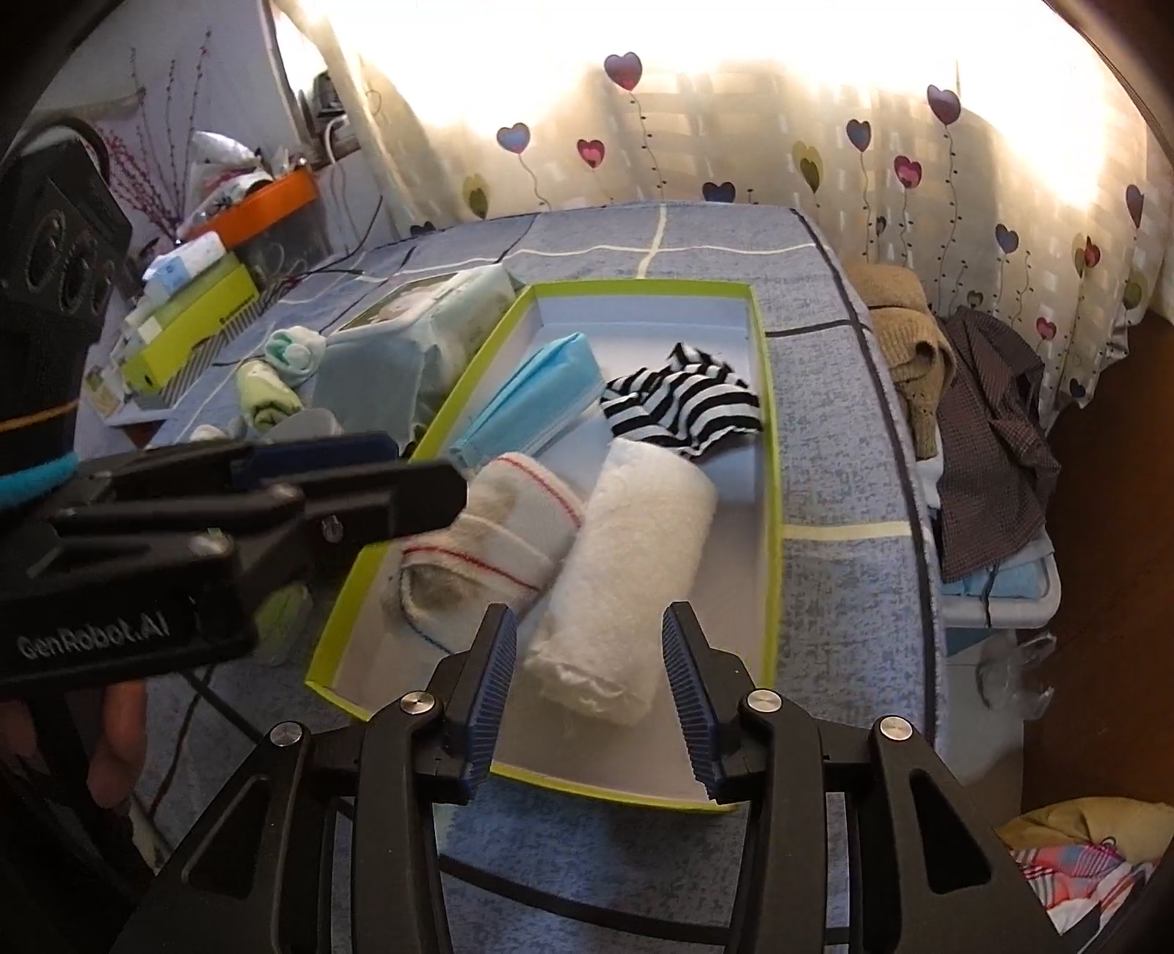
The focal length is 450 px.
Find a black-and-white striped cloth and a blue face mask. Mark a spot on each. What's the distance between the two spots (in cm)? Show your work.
Black-and-white striped cloth: at (687, 405), depth ≈ 19.1 cm
Blue face mask: at (556, 382), depth ≈ 20.6 cm
Difference in the image plane ≈ 5.9 cm
Depth difference = 20.6 − 19.1 = 1.5 cm
Total distance = √(difference in the image plane² + depth difference²) = √(5.9² + 1.5²) = 6.1 cm
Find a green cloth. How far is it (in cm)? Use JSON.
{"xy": [266, 402], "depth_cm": 24.6}
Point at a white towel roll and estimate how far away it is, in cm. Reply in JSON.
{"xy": [593, 657], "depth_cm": 13.0}
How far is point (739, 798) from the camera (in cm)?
6.3
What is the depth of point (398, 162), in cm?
50.3
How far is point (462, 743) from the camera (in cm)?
6.8
